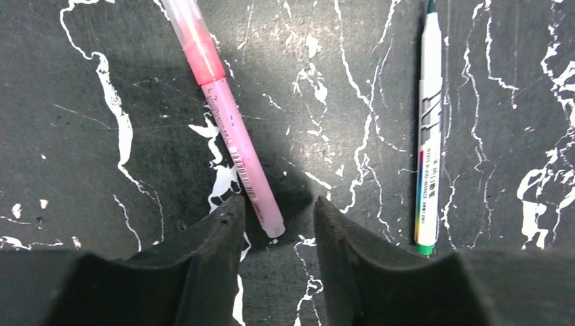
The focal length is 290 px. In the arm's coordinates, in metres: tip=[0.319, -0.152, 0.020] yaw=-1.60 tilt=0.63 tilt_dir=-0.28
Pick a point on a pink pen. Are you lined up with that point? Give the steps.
Pink pen: pixel (250, 164)
Going straight down, the gripper lands at: (277, 200)
Gap right in the picture ≈ -0.014 m
Gap up in the picture ≈ 0.021 m
Picture right, in the arm's axes = (cos(yaw), sin(yaw)) = (cos(-1.60), sin(-1.60)) = (-0.029, -1.000)
Picture up, in the arm's axes = (-sin(yaw), cos(yaw)) = (1.000, -0.029)
Move = gap right × picture right + gap up × picture up = -0.014 × (-0.029, -1.000) + 0.021 × (1.000, -0.029) = (0.021, 0.013) m
Target = tip + move = (0.319, -0.152) + (0.021, 0.013) = (0.340, -0.139) m
Distance to move = √(0.021² + 0.013²) = 0.025 m
Lined up (within 0.02 m)? 0.025 ≥ 0.02, so no
